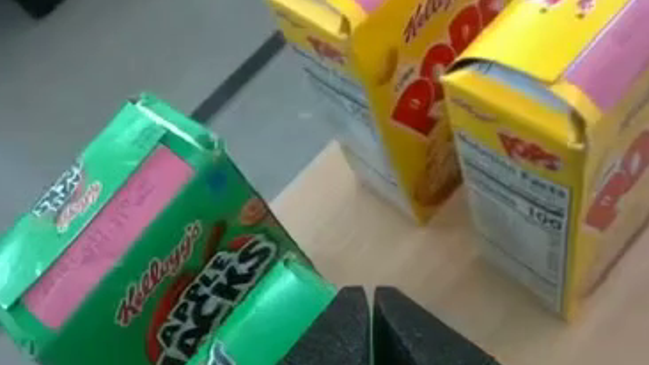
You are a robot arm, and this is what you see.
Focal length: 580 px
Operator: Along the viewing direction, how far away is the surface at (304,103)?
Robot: I'd say 164.6 centimeters.
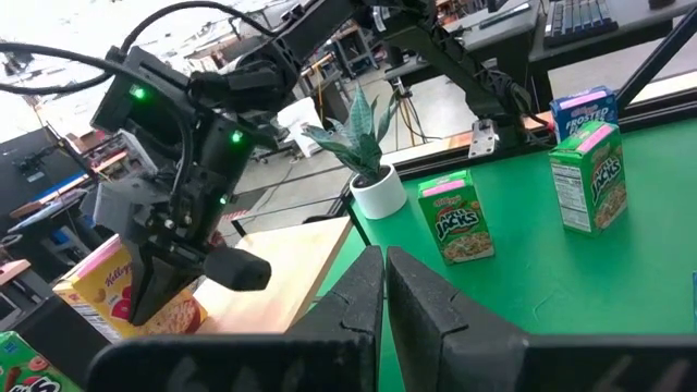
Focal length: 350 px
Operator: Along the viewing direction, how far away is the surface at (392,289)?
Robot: I'd say 8.9 centimeters.
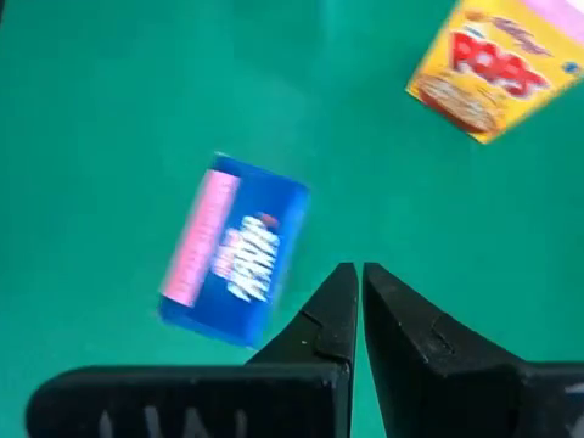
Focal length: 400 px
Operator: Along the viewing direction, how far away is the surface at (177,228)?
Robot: I'd say 28.6 centimeters.
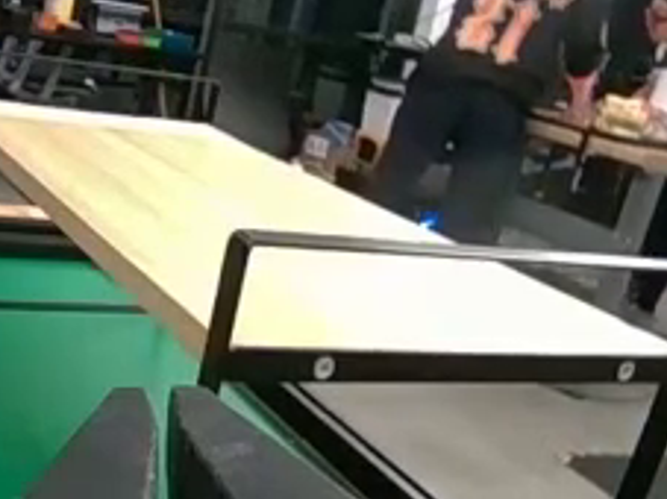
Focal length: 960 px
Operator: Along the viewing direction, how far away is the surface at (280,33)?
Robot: I'd say 516.9 centimeters.
